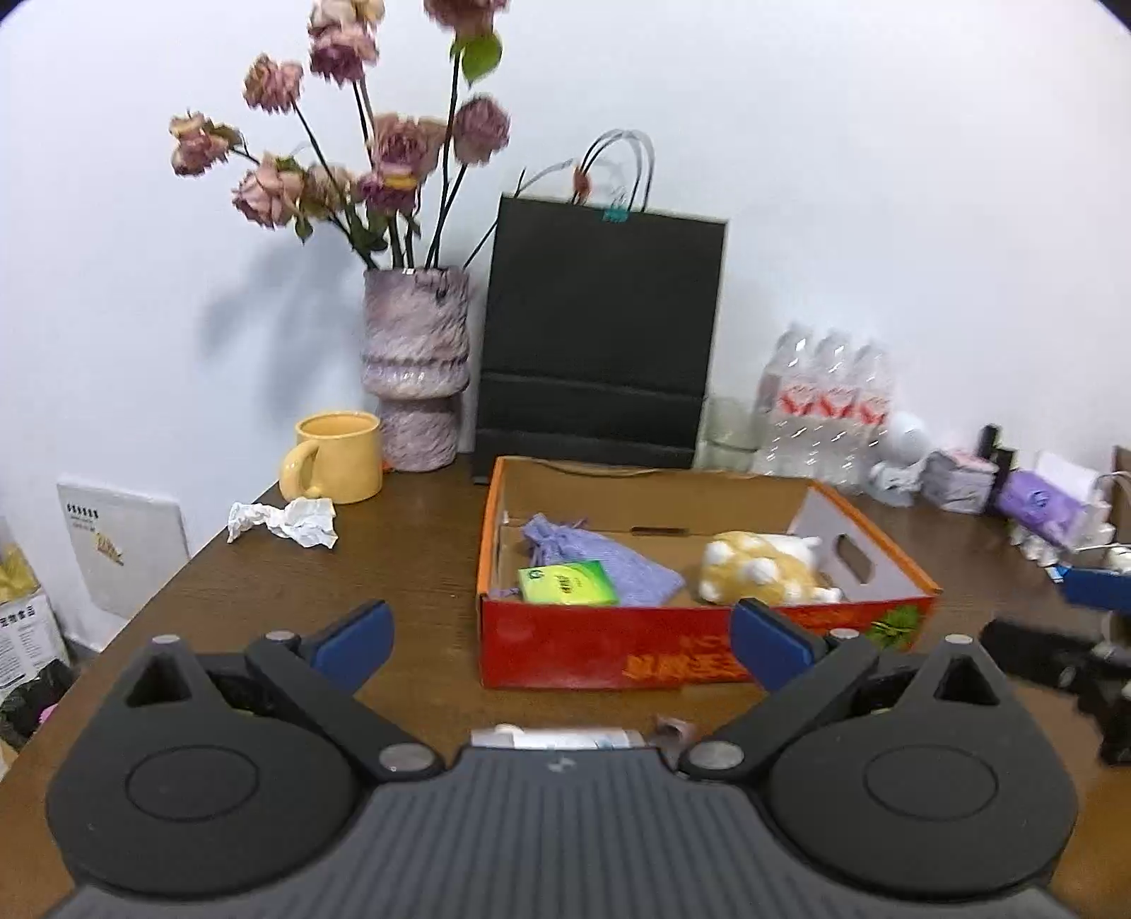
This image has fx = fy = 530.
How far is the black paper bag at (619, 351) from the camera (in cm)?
58.6
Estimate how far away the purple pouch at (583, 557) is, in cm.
43.6
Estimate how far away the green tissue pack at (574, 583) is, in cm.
39.9
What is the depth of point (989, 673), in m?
0.066
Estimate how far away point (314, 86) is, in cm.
53.4
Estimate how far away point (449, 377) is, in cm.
59.1
